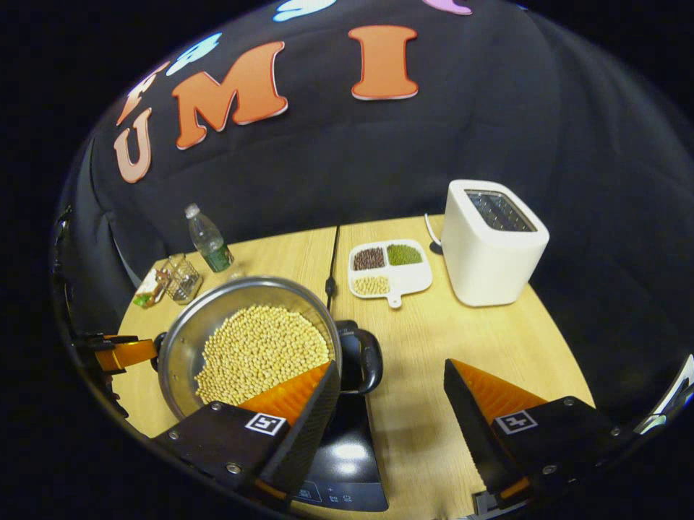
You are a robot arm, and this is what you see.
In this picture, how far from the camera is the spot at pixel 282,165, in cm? 45.3
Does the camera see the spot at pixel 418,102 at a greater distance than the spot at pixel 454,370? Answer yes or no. yes
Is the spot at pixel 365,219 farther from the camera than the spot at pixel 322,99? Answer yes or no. yes
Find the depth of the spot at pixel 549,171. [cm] 36.8
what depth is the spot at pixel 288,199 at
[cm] 52.7
